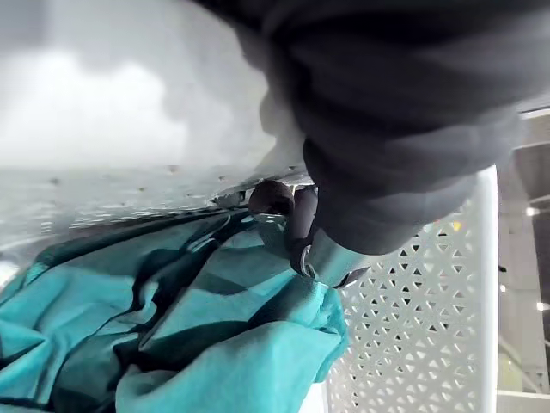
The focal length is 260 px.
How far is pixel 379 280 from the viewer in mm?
204

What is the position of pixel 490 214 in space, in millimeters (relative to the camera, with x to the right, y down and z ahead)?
(123, 0, 153)

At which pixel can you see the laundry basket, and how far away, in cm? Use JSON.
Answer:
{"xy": [413, 335], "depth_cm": 19.2}

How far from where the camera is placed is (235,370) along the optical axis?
117mm

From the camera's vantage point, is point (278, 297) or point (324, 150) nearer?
point (324, 150)

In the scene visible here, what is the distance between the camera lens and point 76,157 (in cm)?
4.5

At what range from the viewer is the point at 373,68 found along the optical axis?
0.140 ft

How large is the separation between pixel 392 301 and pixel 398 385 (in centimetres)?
7.0

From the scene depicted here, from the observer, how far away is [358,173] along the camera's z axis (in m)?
0.058

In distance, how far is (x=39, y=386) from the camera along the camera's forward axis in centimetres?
12.2

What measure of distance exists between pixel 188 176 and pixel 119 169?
0.017 metres

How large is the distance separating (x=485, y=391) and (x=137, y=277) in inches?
9.14

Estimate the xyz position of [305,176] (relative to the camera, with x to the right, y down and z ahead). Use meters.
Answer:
(0.010, -0.016, 0.108)

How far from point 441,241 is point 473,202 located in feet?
0.104

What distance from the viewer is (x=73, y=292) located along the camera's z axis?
12.9 centimetres

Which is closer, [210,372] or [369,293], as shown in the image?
[210,372]

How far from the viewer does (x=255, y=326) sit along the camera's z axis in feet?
0.459
